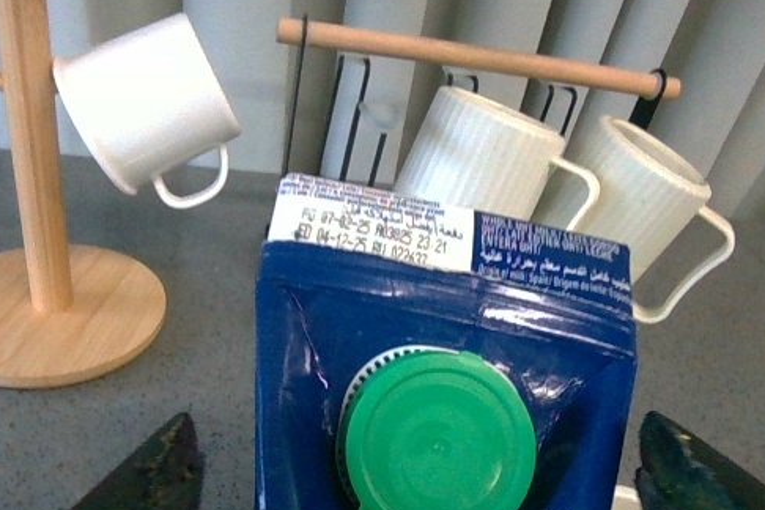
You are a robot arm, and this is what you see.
Does dragging the wooden mug tree at pixel column 48, row 312 rightward take it away from the middle of the image?
Answer:
no
To touch the small plain white cup at pixel column 654, row 194 and then the wooden mug tree at pixel column 48, row 312, should the gripper travel to the left or right?
Answer:
left
